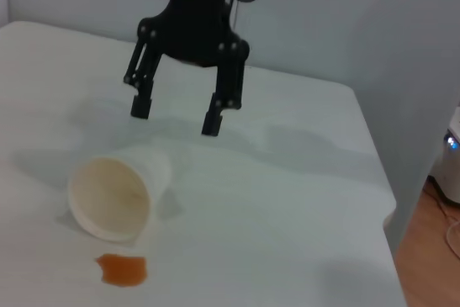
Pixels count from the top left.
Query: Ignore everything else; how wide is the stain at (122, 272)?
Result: about 0.03m
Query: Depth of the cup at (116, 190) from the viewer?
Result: about 0.41m
